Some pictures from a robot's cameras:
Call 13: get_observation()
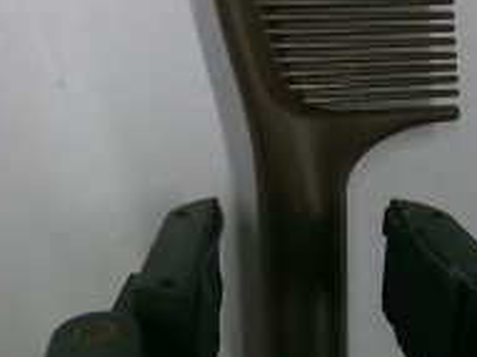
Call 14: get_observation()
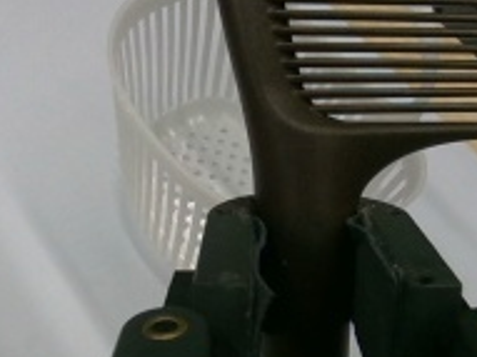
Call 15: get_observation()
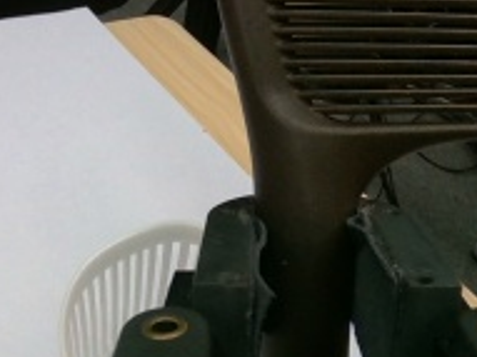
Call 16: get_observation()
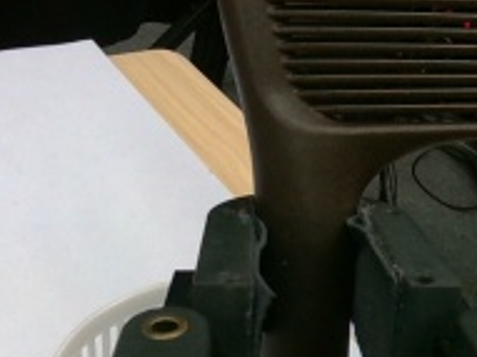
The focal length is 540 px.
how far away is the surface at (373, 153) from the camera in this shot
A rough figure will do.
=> 90mm
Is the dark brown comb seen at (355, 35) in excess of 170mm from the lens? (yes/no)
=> No
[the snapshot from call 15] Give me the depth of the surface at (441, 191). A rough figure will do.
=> 1478mm
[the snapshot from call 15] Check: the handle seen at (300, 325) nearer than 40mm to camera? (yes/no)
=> No
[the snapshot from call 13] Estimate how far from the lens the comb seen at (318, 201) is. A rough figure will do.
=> 93mm
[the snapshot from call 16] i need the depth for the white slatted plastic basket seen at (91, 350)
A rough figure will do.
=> 209mm
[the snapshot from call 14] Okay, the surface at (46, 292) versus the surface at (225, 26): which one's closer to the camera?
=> The surface at (225, 26)
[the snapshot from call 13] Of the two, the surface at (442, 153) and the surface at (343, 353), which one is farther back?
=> The surface at (442, 153)
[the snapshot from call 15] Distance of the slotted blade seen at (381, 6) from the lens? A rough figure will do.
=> 91mm
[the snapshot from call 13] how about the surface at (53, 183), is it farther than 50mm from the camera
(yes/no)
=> Yes
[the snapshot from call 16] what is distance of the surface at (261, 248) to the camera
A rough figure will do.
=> 88mm
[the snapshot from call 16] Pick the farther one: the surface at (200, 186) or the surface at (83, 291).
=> The surface at (200, 186)
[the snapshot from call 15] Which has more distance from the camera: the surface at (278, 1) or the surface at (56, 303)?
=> The surface at (56, 303)
